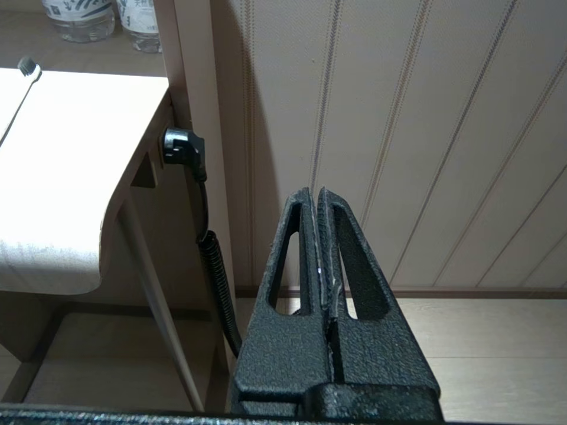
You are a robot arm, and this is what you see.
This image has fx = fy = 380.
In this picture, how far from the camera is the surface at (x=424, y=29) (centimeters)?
52.1 cm.
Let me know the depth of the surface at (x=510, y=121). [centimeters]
63.0 cm.
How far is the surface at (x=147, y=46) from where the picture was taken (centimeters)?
44.1 cm.
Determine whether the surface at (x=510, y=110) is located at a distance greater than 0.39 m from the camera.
Yes.
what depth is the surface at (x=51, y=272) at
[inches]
10.6 in.
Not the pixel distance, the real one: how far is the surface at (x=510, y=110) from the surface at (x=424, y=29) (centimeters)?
21.4 cm.
